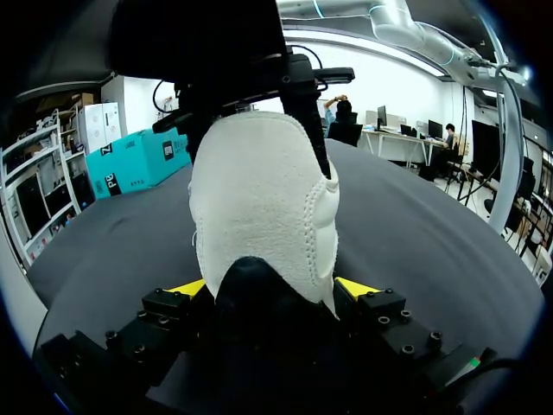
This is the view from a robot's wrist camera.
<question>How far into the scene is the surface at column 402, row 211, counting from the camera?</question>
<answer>0.22 m.</answer>
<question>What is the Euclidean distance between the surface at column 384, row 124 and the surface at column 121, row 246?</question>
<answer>3.39 m.</answer>
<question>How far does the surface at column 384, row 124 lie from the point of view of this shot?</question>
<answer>2.40 m.</answer>
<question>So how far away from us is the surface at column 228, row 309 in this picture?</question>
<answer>0.07 m.</answer>
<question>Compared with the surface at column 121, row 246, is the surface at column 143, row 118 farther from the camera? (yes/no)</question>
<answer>Yes.</answer>
